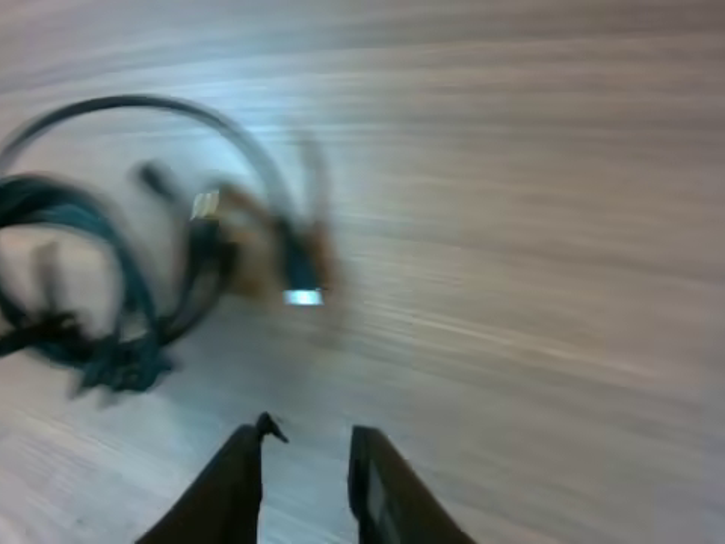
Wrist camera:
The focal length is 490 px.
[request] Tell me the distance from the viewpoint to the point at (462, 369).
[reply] 25.8 centimeters.
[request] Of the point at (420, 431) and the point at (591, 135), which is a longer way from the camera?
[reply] The point at (420, 431).
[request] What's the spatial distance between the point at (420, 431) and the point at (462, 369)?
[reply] 4.2 centimeters.
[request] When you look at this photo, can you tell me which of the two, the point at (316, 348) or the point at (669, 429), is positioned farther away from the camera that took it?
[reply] The point at (316, 348).
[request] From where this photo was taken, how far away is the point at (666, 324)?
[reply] 22.5 centimeters.
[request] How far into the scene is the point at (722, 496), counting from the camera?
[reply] 22.3 centimeters.
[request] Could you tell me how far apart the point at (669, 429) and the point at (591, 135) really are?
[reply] 13.4 centimeters.
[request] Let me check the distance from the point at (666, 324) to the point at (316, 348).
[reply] 17.1 centimeters.
